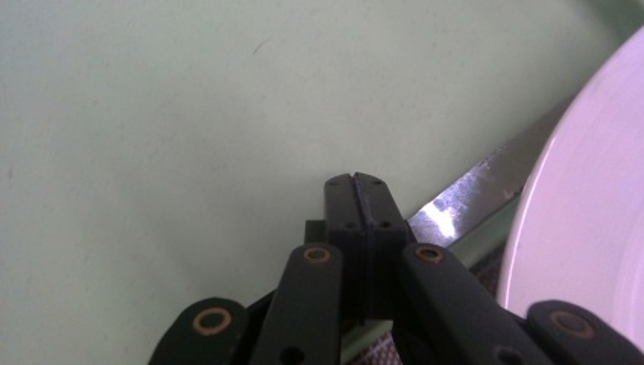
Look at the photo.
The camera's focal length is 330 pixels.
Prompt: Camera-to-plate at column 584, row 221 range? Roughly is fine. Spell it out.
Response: eight centimetres

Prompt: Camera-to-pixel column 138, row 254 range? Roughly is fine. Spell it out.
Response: twelve centimetres

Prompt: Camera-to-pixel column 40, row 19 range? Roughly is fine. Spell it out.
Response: thirteen centimetres

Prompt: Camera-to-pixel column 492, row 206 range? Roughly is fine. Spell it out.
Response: eleven centimetres

